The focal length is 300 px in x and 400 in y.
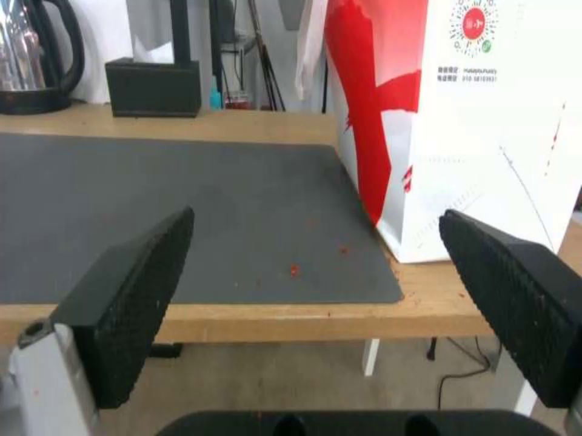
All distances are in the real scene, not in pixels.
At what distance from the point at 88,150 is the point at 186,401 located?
79.8cm

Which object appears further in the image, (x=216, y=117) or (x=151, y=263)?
(x=216, y=117)

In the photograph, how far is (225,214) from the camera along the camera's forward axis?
1.289 feet

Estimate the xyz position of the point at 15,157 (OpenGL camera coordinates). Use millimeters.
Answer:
(-479, 75, -495)

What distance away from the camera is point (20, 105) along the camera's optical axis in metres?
0.67

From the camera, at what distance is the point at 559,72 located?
0.833ft

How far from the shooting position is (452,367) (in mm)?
1308

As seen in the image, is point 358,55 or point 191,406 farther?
point 191,406

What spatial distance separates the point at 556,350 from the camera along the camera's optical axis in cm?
7.3

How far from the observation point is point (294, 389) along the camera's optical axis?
115.3 centimetres

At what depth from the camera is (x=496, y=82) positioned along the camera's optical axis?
0.26 m

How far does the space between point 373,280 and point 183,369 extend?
3.558 feet

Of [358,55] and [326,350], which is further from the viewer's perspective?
[326,350]

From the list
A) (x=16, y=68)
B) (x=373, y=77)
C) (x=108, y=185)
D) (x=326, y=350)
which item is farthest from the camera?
(x=326, y=350)

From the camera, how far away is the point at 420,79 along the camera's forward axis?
258 millimetres

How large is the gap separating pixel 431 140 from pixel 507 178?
8.4 centimetres

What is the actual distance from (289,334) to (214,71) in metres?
1.32

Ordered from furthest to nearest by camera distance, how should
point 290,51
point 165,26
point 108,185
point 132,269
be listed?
point 290,51 → point 165,26 → point 108,185 → point 132,269

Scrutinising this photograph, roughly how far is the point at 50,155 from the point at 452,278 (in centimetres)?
64.8

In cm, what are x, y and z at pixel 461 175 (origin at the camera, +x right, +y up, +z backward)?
(16.3, 2.9, -28.1)

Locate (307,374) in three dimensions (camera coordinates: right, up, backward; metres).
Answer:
(0.061, -0.496, -1.209)

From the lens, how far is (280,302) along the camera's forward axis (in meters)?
0.27

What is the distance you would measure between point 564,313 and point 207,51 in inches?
57.69
